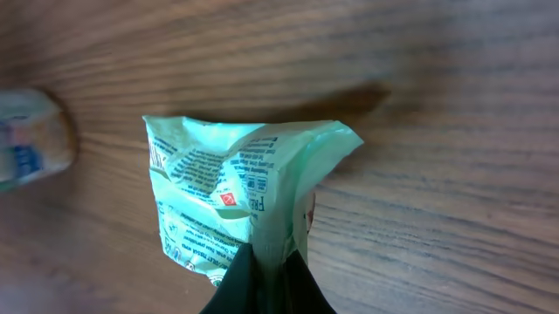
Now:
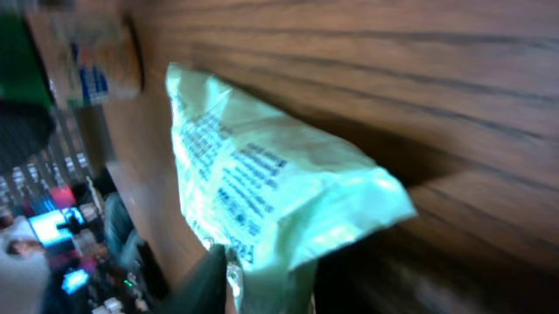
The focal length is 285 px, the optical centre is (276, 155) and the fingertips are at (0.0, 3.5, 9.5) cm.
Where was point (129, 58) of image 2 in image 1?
[63, 130]
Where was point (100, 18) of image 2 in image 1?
[21, 95]
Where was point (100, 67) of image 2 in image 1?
[35, 142]
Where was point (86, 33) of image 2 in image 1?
[12, 110]
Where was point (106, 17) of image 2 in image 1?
[27, 92]
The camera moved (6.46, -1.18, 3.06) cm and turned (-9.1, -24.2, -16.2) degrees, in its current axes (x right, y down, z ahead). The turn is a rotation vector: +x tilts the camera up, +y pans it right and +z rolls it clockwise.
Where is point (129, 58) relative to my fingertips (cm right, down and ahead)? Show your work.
Match in image 1: (63, 130)
Lens distortion: small
Corrected for the turn = (63, 130) rotated by (9.1, 24.2, 16.2) degrees = (225, 57)
Shift in x = 225 - 129 = 96 px
Pixels from centre = 225 - 276 = -51 px
Depth = (focal length · move right - pixels from centre · move ahead) / shift = (285 · 6.46 - (-51) · 3.06) / 96 = (1841.1 - (-156.06)) / 96 = 1997.16 / 96 = 20.8 cm
Right of the camera ≈ -10.9 cm
Down from the camera ≈ -7.2 cm
From the fingertips = (right, down, depth) - fingertips = (-10.9, -7.2, 20.8) - (0.0, 3.5, 9.5) = (-10.9, -10.7, 11.3) cm
Between the fingers? no
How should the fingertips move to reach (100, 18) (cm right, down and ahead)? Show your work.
Match in image 1: (21, 95)
Lens distortion: small
Corrected for the turn = (21, 95) rotated by (9.1, 24.2, 16.2) degrees = (203, 21)
Shift in x = 203 - 100 = 103 px
Pixels from centre = 203 - 276 = -73 px
Depth = (focal length · move right - pixels from centre · move ahead) / shift = (285 · 6.46 - (-73) · 3.06) / 103 = (1841.1 - (-223.38)) / 103 = 2064.48 / 103 = 20.0 cm
Right of the camera ≈ -12.6 cm
Down from the camera ≈ -9.8 cm
From the fingertips = (right, down, depth) - fingertips = (-12.6, -9.8, 20.0) - (0.0, 3.5, 9.5) = (-12.6, -13.3, 10.5) cm
Between the fingers? no
